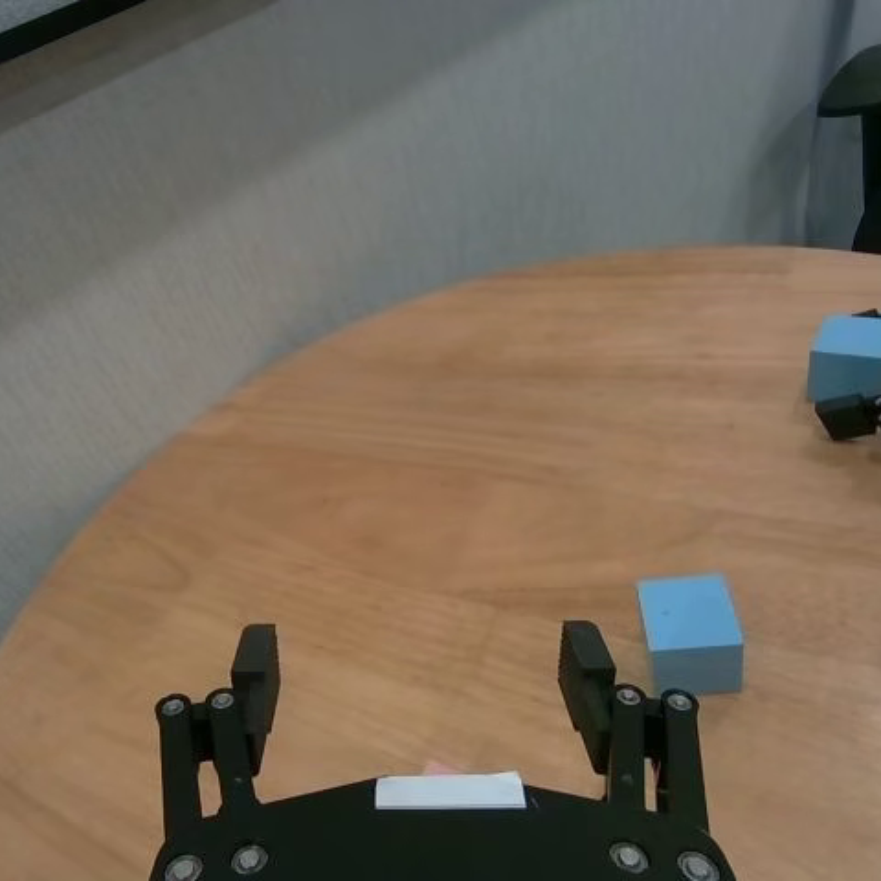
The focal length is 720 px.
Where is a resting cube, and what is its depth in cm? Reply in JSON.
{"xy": [689, 619], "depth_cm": 24.7}
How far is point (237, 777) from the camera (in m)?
0.128
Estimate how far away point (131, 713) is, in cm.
33.0
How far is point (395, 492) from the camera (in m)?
0.389
